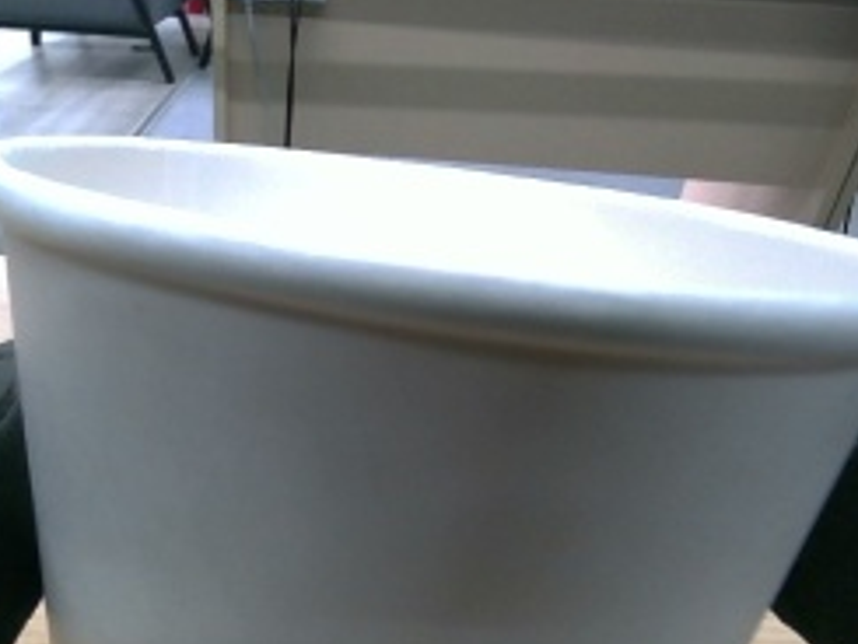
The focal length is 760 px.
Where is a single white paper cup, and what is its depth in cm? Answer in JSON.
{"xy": [460, 488], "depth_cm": 5.1}
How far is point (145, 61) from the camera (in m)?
3.422
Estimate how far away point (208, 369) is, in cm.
5.1
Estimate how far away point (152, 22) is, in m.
3.045
